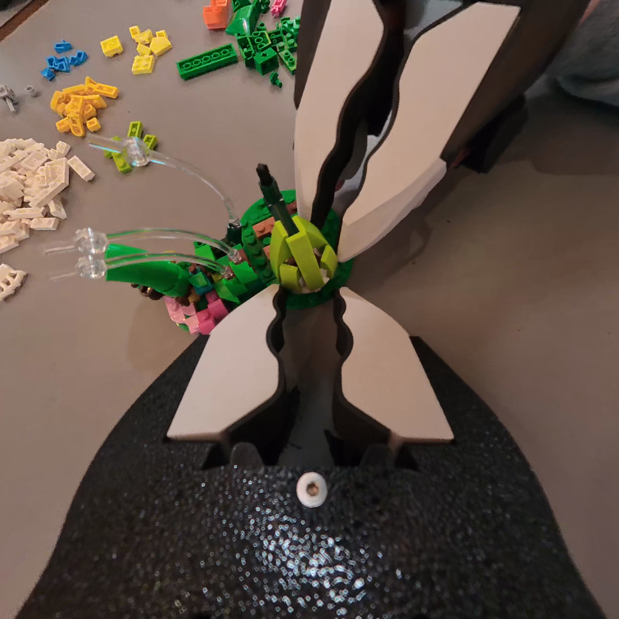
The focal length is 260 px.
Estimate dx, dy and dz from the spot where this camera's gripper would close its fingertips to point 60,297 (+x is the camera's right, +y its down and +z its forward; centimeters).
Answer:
(-15.9, 0.2, 2.1)

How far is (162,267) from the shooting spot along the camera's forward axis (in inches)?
4.50

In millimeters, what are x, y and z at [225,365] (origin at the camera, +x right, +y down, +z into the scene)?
(-26, 17, 81)

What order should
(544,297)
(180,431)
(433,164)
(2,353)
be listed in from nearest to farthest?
(180,431) < (433,164) < (544,297) < (2,353)

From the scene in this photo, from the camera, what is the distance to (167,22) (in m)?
0.235

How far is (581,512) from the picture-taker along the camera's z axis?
0.109m

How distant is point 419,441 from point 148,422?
6.7 cm

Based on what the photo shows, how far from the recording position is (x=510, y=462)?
0.058m

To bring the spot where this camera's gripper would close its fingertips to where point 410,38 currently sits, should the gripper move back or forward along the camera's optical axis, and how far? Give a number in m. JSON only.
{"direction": "back", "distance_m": 0.040}

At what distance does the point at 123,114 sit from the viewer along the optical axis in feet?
0.678

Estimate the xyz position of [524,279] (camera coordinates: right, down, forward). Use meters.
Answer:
(0.115, -0.016, 0.139)

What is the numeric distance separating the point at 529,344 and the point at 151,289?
19.2 cm

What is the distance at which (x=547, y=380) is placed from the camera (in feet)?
0.408

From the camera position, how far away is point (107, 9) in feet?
0.820

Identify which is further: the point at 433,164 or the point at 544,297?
the point at 544,297

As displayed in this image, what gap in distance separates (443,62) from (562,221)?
0.120 meters

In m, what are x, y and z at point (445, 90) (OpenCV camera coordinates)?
(0.045, -0.073, 0.086)

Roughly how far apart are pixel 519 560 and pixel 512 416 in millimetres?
102

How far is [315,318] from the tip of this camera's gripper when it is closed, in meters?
0.015

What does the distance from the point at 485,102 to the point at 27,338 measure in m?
0.255

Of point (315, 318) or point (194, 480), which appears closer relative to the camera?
point (194, 480)

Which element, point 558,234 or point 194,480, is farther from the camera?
point 558,234

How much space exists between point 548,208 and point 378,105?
115 millimetres

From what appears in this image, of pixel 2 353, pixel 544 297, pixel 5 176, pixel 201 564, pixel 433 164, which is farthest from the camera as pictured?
pixel 5 176

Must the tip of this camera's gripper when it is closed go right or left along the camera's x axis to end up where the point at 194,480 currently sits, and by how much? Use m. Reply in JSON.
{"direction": "left", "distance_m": 0.023}

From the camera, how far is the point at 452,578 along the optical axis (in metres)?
0.040

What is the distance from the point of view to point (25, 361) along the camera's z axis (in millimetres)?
154
